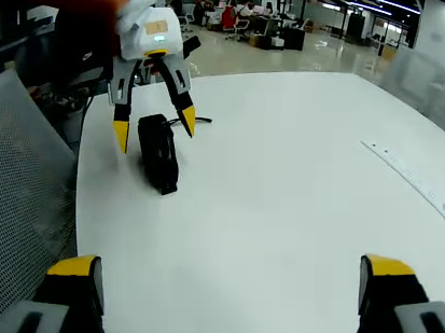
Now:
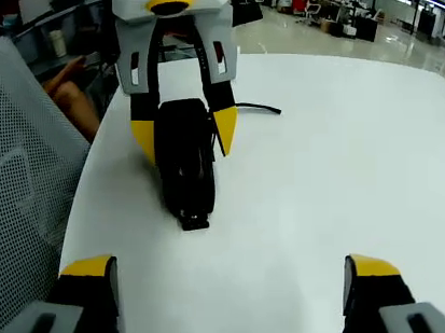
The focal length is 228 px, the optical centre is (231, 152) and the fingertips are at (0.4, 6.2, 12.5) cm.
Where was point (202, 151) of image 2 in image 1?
[169, 139]
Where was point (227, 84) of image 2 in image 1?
[187, 93]
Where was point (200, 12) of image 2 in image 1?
[169, 54]
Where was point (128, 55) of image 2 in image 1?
[118, 80]
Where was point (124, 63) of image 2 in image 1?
[114, 85]
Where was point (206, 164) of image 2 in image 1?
[172, 150]
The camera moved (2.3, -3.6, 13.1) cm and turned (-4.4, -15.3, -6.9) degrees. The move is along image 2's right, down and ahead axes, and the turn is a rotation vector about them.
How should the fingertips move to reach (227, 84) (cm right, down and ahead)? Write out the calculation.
Match in image 1: (187, 93)
Lens distortion: too large to triangulate
Estimated depth ≈ 17.7 cm
Right of the camera ≈ -0.3 cm
Down from the camera ≈ -5.5 cm
Offset = (right, down, depth) − fingertips = (-0.3, -5.5, 17.7) − (0.4, 6.2, 12.5) = (-0.7, -11.7, 5.2) cm
Would closing now pinch that exact spot? no
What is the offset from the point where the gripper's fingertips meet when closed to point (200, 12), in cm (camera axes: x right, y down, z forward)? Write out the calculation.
Match in image 1: (169, 54)
Lens distortion: too large to triangulate
Estimated depth ≈ 14.6 cm
Right of the camera ≈ -2.3 cm
Down from the camera ≈ -10.5 cm
Offset = (right, down, depth) − fingertips = (-2.3, -10.5, 14.6) − (0.4, 6.2, 12.5) = (-2.7, -16.7, 2.1) cm
Would closing now pinch that exact spot? no
